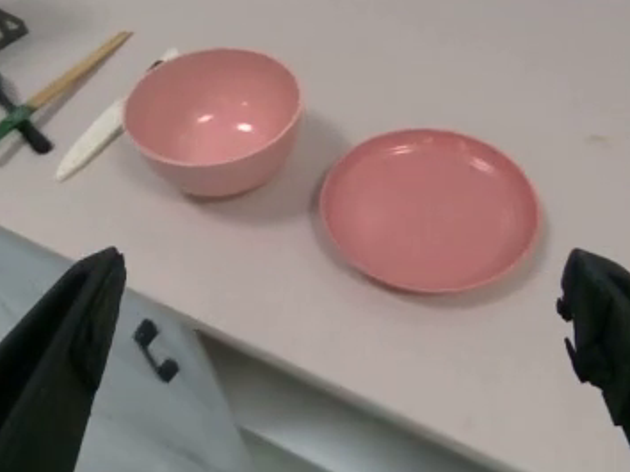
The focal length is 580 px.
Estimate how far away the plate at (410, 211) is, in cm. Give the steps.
Physical span ≈ 17.1 cm
Edges: (319, 211), (540, 211)
Apparent span = 540 - 319 = 221 px
Depth = focal length * physical span / apparent span = 580 * 17.1 / 221 = 44.9 cm
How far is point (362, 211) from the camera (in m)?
0.482
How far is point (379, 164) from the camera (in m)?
0.503
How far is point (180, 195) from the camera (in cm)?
50.9
